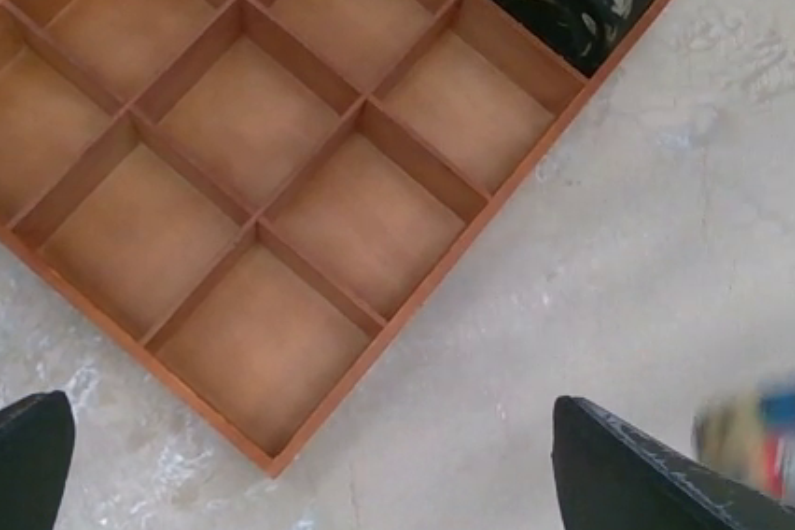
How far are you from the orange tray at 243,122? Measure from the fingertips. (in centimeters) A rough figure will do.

32 cm

